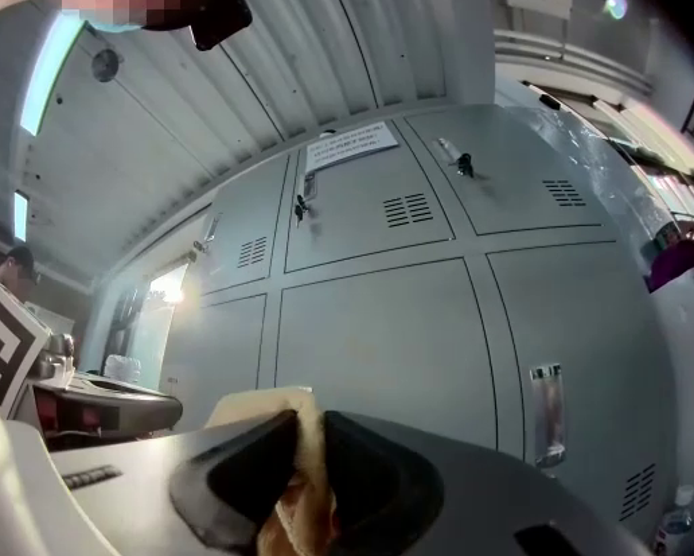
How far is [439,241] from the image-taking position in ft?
0.90

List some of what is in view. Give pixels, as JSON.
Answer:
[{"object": "cloth", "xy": [295, 497]}]

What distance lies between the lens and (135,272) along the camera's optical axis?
1.85m

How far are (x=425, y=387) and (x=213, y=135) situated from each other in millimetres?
1869

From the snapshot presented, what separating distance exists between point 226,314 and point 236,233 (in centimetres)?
20.6

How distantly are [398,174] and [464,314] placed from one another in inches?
10.73

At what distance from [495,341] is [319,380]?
0.673 feet

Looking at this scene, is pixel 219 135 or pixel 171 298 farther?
pixel 171 298

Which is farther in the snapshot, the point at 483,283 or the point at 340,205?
the point at 340,205

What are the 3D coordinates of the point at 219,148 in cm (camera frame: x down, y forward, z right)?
(-104.0, 128.2, -93.2)

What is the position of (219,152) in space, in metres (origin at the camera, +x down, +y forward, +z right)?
(-1.022, 1.309, -0.947)

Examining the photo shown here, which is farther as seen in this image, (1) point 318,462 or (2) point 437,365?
(2) point 437,365

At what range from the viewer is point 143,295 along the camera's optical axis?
1818 millimetres

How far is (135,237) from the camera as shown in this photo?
5.608 feet

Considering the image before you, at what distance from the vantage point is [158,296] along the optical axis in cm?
166.4

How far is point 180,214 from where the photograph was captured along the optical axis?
4.929 ft

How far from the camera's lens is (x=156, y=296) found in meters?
1.67

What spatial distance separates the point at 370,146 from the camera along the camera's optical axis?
43.2 centimetres
